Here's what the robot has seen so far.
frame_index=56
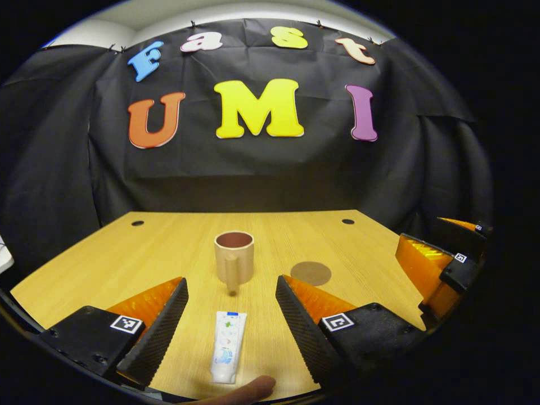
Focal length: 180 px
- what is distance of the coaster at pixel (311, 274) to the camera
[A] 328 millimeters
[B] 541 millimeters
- A
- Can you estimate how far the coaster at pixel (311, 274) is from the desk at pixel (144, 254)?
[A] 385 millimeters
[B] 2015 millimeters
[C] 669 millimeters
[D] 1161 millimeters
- A
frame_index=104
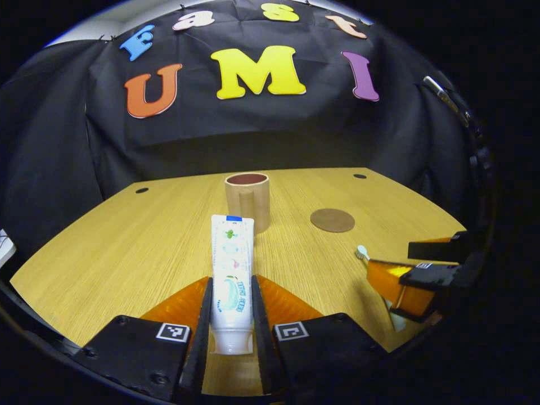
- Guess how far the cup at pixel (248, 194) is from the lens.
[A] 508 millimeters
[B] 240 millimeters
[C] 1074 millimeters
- B
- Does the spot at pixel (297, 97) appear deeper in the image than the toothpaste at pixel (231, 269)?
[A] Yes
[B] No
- A
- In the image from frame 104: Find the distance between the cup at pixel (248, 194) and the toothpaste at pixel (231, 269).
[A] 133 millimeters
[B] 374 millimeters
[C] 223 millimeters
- A
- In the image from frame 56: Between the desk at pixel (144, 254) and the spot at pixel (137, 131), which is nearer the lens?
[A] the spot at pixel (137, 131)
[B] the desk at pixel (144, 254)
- B
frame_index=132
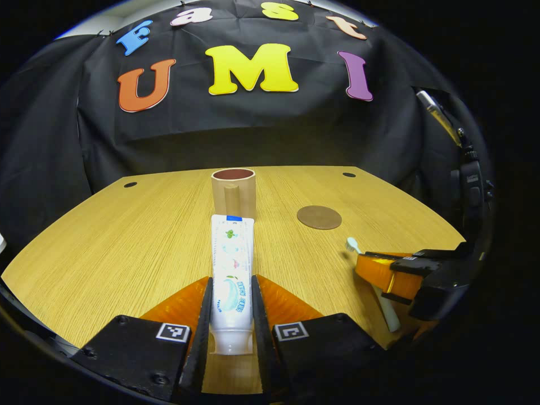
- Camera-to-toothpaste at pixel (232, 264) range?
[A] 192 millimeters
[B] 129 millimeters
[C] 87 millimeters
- B
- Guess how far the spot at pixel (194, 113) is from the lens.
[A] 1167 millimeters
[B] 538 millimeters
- B
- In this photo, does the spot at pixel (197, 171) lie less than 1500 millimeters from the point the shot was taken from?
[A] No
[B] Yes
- B
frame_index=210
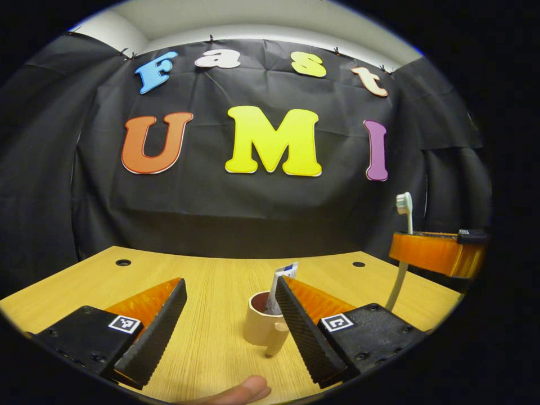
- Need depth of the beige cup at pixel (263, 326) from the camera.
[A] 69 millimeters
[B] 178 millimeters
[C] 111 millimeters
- B
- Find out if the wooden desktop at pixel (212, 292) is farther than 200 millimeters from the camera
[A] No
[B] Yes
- B
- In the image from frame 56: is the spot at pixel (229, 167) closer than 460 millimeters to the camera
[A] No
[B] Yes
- A
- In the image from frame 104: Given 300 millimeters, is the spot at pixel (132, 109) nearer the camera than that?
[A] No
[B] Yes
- A
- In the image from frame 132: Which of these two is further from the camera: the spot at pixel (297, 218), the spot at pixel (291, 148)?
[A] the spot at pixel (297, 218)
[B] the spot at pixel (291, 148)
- B
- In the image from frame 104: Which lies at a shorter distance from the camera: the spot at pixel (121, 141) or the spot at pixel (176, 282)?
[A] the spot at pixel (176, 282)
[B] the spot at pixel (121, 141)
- A
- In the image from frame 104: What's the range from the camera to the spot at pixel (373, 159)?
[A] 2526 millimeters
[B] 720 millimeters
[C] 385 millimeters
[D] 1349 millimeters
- B
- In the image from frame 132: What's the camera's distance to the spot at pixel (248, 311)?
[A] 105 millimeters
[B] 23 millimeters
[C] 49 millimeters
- A
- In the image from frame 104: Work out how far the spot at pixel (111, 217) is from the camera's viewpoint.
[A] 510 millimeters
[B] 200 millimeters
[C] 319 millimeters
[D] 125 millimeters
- C
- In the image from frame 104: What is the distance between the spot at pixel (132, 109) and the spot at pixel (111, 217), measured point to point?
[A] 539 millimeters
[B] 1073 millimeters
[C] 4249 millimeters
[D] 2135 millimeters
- A
